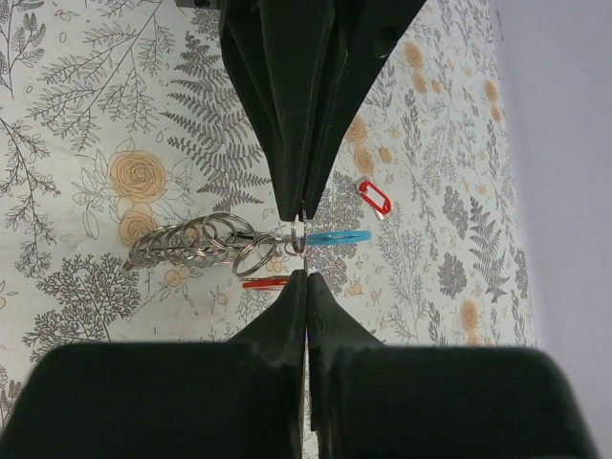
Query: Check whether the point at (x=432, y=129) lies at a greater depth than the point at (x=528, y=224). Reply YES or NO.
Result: NO.
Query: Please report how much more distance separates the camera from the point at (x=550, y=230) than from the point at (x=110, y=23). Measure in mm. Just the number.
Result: 324
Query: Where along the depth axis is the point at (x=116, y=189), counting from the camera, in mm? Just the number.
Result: 263
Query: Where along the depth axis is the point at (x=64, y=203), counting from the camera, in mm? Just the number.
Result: 244
